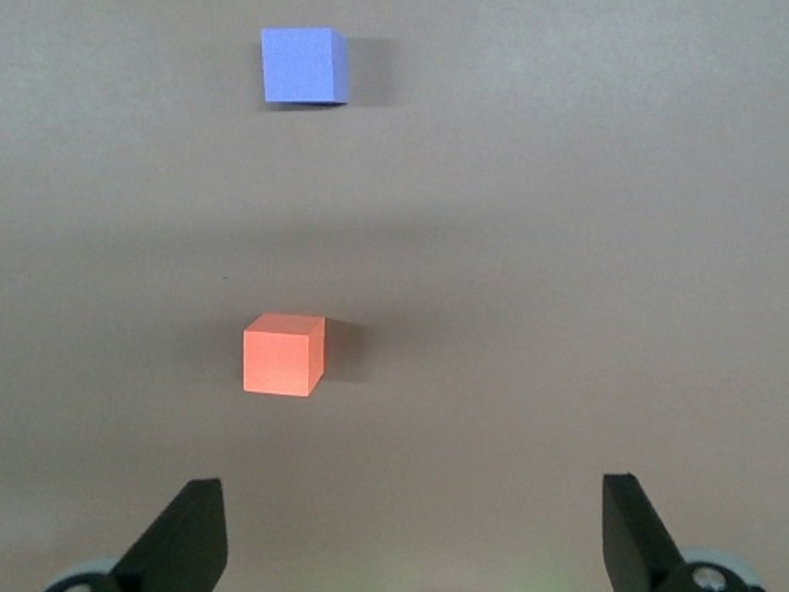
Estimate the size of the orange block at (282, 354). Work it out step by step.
True size ≈ 7.4 cm
Edge pixels: (244, 354), (324, 354)
Size in the image = 324 − 244 = 80 px
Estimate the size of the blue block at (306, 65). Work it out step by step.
True size ≈ 7.2 cm
Edge pixels: (262, 65), (347, 65)
Size in the image = 347 − 262 = 85 px
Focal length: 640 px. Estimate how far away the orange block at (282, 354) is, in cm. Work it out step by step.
Depth = focal length × true size / size in the image = 640 × 7.4 / 80 = 59.2 cm
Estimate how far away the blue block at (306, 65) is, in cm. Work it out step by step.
Depth = focal length × true size / size in the image = 640 × 7.2 / 85 = 54.2 cm
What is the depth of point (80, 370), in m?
0.676
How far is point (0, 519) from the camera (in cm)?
71.9
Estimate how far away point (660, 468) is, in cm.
66.4
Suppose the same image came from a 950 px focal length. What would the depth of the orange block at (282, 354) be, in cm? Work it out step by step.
Depth = focal length × true size / size in the image = 950 × 7.4 / 80 = 87.9 cm
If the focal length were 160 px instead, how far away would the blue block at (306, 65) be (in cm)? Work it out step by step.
Depth = focal length × true size / size in the image = 160 × 7.2 / 85 = 13.6 cm
